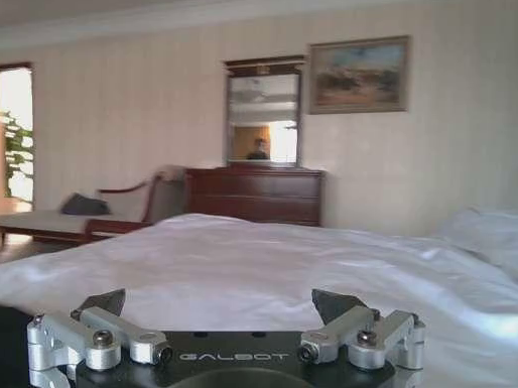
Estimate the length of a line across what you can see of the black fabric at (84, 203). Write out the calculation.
Physical span ≈ 45.5 cm
Endpoints: (64, 202), (108, 206)
Apparent span = √((108 - 64)² + (206 - 202)²) = 44 px
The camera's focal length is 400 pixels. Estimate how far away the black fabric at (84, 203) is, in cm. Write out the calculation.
Depth = focal length × physical span / apparent span = 400 × 45.5 / 44 = 413.6 cm
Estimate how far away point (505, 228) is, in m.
1.017
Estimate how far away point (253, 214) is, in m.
3.260
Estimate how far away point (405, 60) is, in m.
3.210
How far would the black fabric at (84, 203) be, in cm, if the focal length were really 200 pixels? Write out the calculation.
Depth = focal length × physical span / apparent span = 200 × 45.5 / 44 = 206.8 cm
